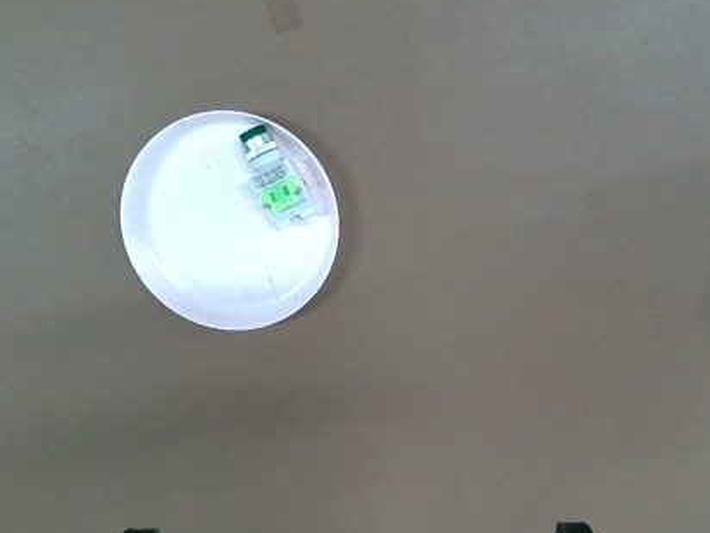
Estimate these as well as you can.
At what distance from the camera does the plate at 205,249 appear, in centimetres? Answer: About 57.9 centimetres.
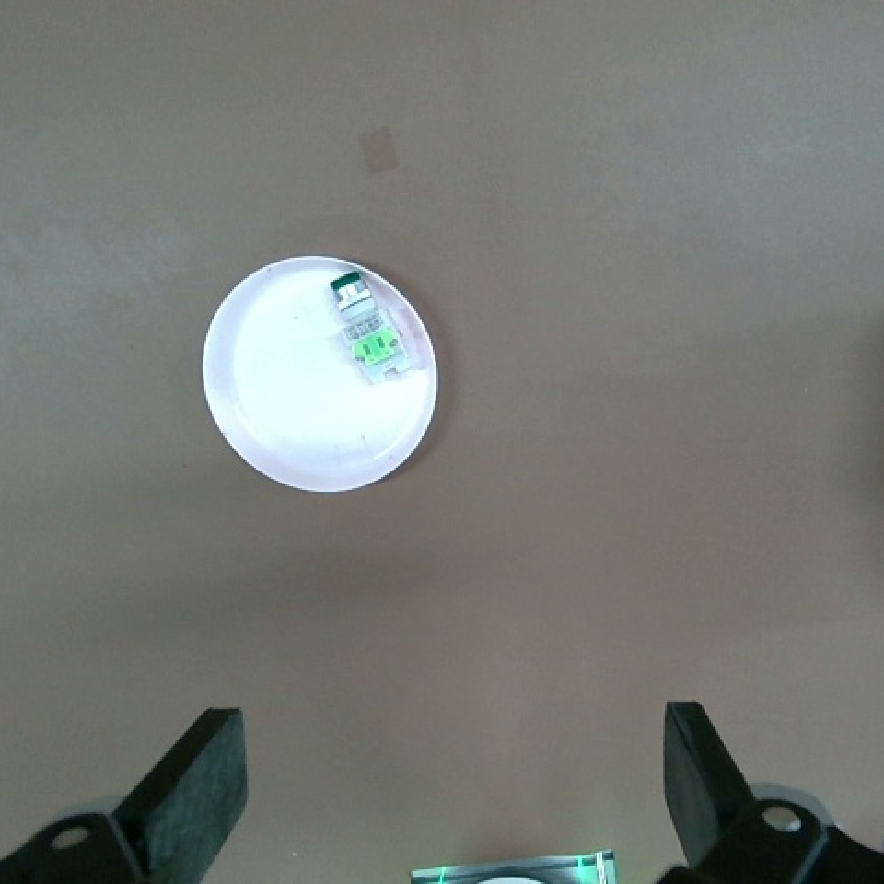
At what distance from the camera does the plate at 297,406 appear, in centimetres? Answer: About 57.8 centimetres.
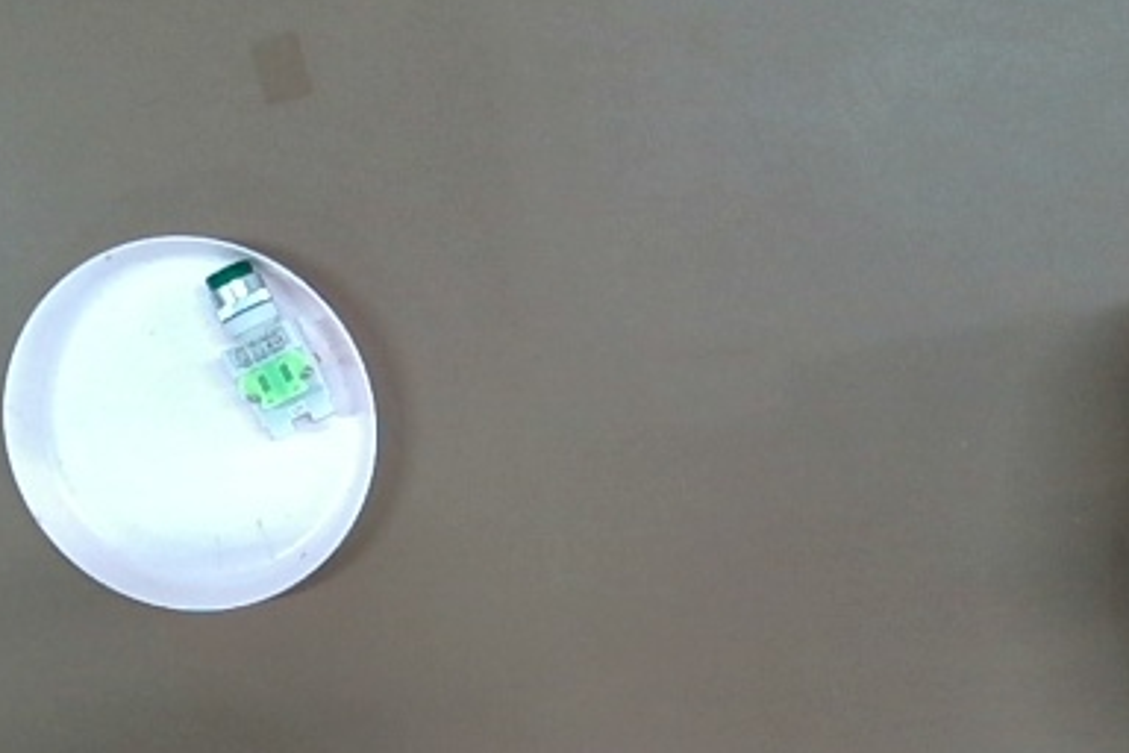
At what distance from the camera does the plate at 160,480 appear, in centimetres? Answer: About 58.0 centimetres.
